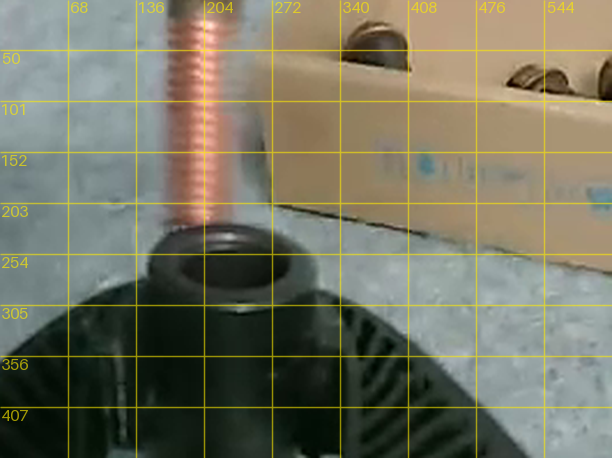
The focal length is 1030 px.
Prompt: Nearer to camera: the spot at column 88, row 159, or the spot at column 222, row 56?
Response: spot at column 222, row 56

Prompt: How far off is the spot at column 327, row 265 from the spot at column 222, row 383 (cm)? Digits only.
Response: 16.8

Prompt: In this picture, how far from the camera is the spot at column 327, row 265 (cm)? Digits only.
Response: 28.1

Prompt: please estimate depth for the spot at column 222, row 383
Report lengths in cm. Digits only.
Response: 11.3

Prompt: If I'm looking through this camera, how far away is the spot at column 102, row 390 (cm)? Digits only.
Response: 11.1

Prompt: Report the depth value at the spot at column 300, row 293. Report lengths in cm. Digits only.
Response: 11.4

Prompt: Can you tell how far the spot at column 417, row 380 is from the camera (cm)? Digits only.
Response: 11.1

